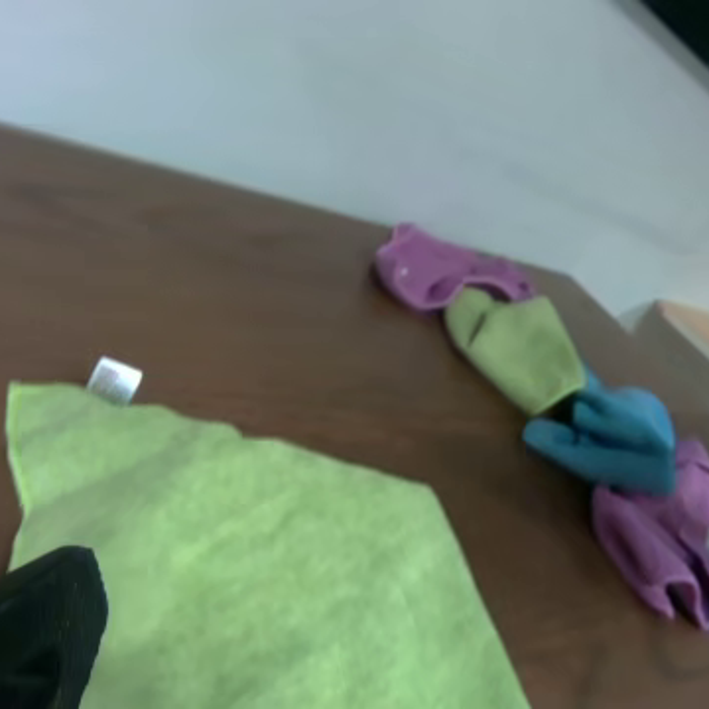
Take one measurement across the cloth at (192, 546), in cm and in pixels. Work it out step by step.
Physical size ≈ 21.7 cm
Edge pixels: (14, 546), (457, 546)
Size in the image = 457 − 14 = 443 px
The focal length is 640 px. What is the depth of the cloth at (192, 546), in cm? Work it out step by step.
Distance = focal length × physical size ÷ size in the image = 640 × 21.7 ÷ 443 = 31.3 cm
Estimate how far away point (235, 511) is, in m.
0.30
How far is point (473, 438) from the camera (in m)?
0.53
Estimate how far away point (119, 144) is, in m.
0.59
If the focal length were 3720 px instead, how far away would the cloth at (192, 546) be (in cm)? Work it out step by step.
Distance = focal length × physical size ÷ size in the image = 3720 × 21.7 ÷ 443 = 182.2 cm
